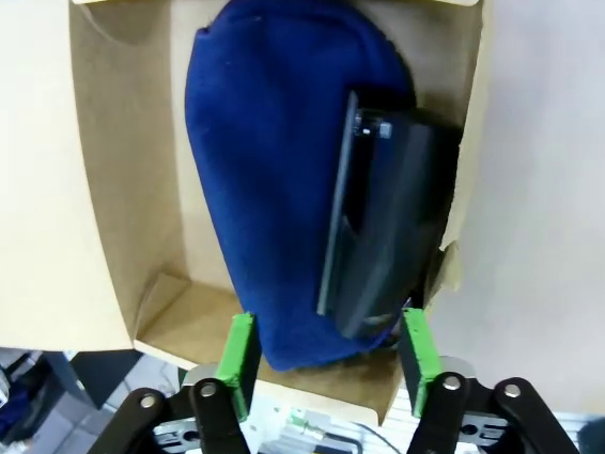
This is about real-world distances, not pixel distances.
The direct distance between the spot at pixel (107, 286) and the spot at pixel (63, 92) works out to 12.4 centimetres.
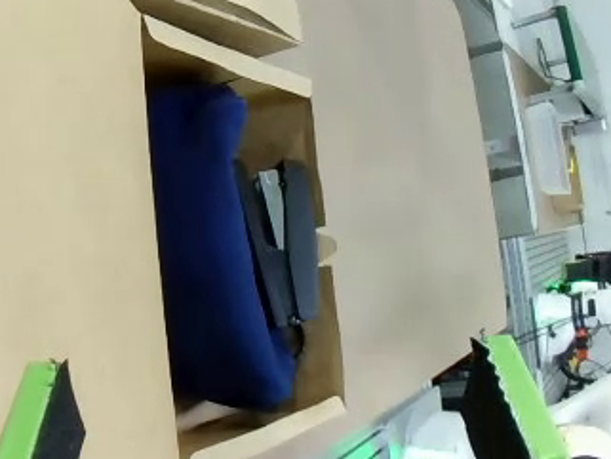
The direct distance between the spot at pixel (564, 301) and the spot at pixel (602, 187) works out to 124.5 centimetres.
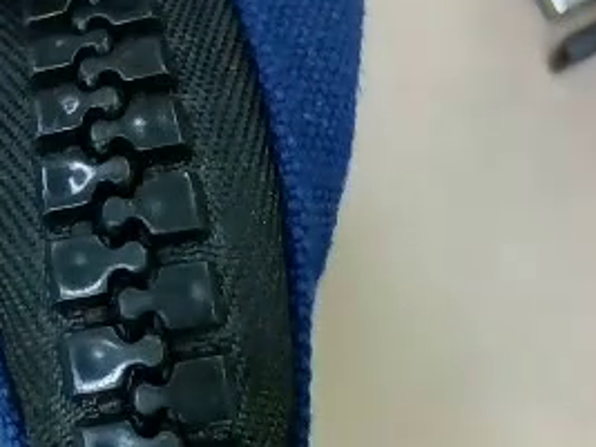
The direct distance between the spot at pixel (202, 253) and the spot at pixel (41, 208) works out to 1.4 centimetres.
